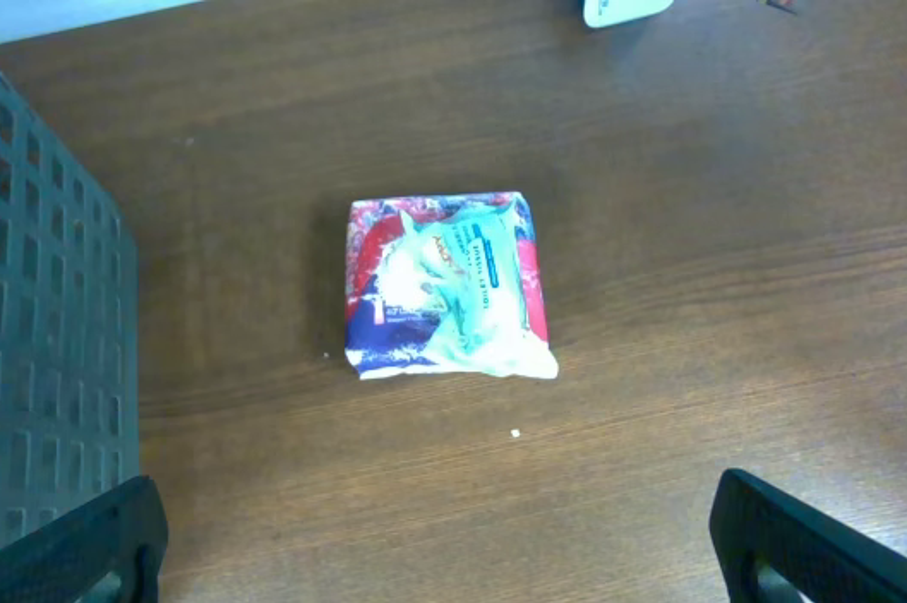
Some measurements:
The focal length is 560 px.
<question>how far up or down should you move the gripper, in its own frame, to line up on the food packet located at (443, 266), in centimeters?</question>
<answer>down by 5.8</answer>
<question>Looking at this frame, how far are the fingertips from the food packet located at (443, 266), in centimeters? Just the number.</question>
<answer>26.5</answer>
